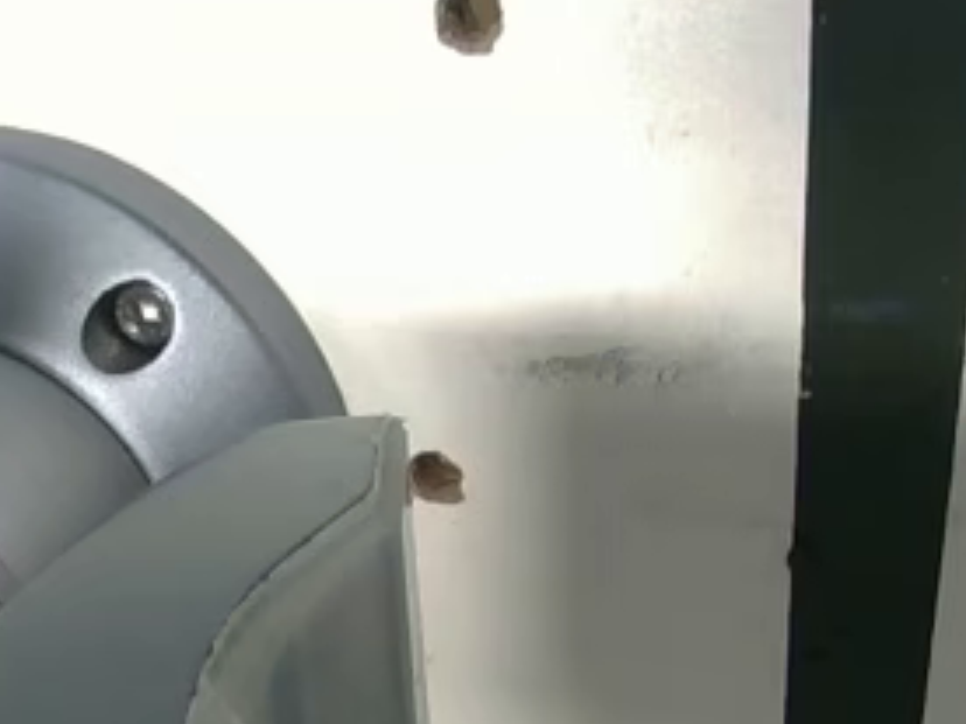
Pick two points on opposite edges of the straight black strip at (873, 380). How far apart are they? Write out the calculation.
Physical span ~ 1.9 cm
Edge pixels: (804, 374), (957, 389)
Apparent span = sqrt((957 - 804)**2 + (389 - 374)**2) = 154 px
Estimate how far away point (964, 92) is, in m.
0.156
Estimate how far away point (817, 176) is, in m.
0.166
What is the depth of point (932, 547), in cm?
18.9
